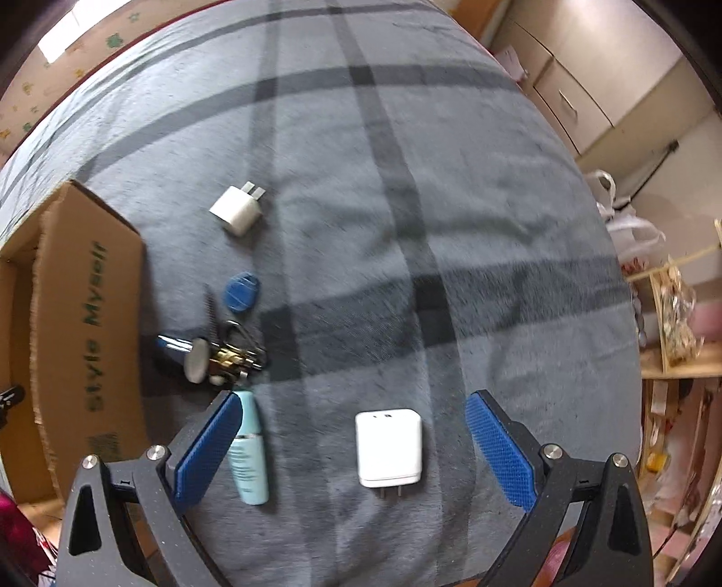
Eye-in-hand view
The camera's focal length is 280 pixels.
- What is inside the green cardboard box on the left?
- The cardboard box is brown, not green, and only a small dark item can be seen at its open side.
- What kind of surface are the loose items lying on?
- A grey cloth with darker stripes
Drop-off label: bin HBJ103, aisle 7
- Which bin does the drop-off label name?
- Bin HBJ103
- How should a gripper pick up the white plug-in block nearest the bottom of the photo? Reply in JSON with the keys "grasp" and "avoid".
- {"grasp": "close gently on the two opposite sides of the body", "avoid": "pressing on or bending the metal prongs"}
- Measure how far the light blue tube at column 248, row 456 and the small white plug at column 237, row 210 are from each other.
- 0.182 m
